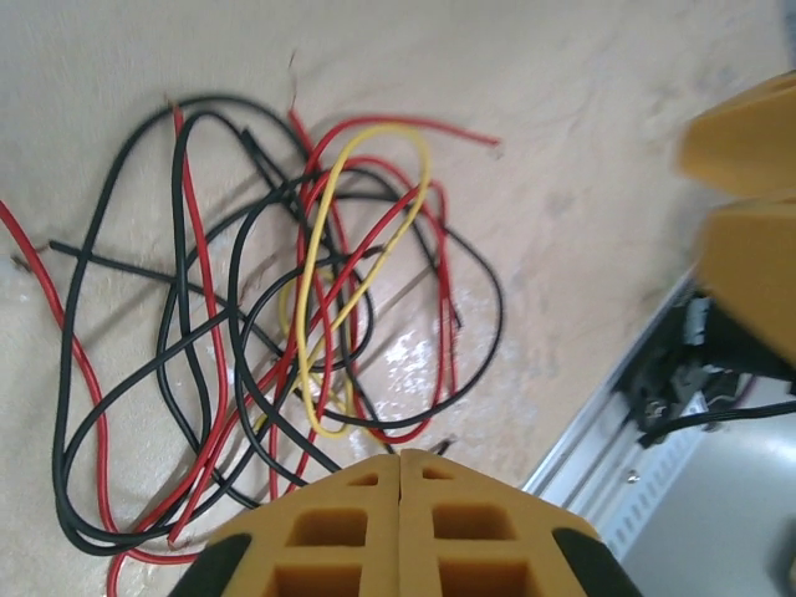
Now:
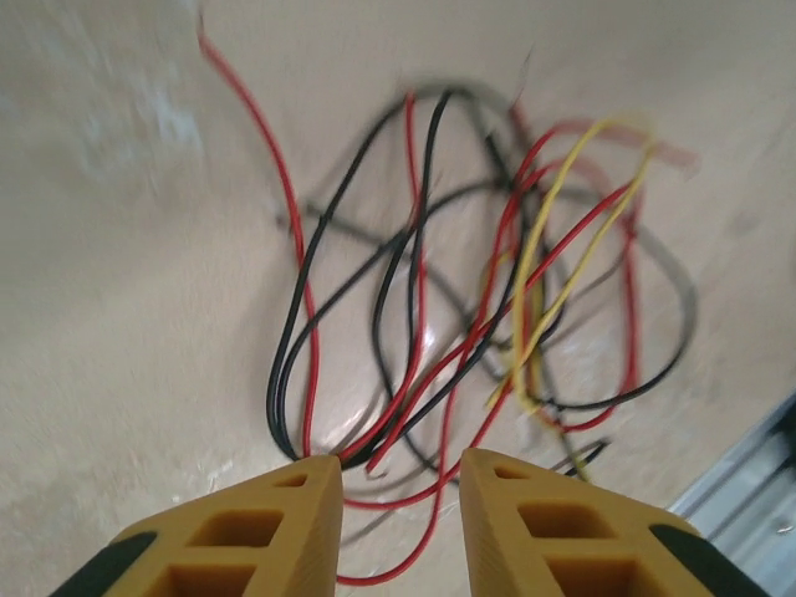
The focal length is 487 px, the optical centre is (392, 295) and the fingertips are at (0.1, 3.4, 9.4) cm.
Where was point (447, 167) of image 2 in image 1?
[222, 185]
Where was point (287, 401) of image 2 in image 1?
[73, 477]
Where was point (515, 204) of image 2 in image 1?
[303, 220]
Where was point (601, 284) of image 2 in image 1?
[416, 287]
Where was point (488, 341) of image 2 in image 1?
[297, 368]
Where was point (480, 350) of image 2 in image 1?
[291, 378]
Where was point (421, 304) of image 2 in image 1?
[214, 340]
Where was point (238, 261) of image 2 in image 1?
out of view
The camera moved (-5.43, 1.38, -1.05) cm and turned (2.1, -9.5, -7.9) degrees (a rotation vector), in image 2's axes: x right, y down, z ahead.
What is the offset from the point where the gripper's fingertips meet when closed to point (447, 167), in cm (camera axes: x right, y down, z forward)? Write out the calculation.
Match in image 1: (222, 185)
Lens distortion: small
With the camera's turn undone = (222, 185) rotated by (-2.1, 9.5, 7.9) degrees = (324, 192)
Disparity in x = 324 − 447 = -123 px
Pixels from centre = 324 − 392 = -68 px
Depth = (focal length × move right − pixels from centre × move ahead) / disparity = (487 × (-5.43) − (-68) × (-1.05)) / (-123) = (-2644.41 − 71.4) / (-123) = -2715.81 / (-123) = 22.1 cm
Right of the camera = (x − centre x) × depth / focal length = (447 − 392) × 22.1 / 487 = 2.5 cm
Down from the camera = (y − centre y) × depth / focal length = (167 − 295) × 22.1 / 487 = -5.8 cm
Offset = (right, down, depth) − fingertips = (2.5, -5.8, 22.1) − (0.1, 3.4, 9.4) = (2.4, -9.2, 12.7) cm
Between the fingers? no
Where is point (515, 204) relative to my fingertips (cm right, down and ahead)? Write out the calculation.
Match in image 1: (303, 220)
Lens distortion: small
With the camera's turn undone = (303, 220) rotated by (-2.1, 9.5, 7.9) degrees = (394, 233)
Disparity in x = 394 − 515 = -121 px
Pixels from centre = 394 − 392 = 2 px
Depth = (focal length × move right − pixels from centre × move ahead) / disparity = (487 × (-5.43) − 2 × (-1.05)) / (-121) = (-2644.41 − (-2.1)) / (-121) = -2642.31 / (-121) = 21.8 cm
Right of the camera = (x − centre x) × depth / focal length = (515 − 392) × 21.8 / 487 = 5.5 cm
Down from the camera = (y − centre y) × depth / focal length = (204 − 295) × 21.8 / 487 = -4.1 cm
Offset = (right, down, depth) − fingertips = (5.5, -4.1, 21.8) − (0.1, 3.4, 9.4) = (5.4, -7.5, 12.4) cm
Between the fingers? no
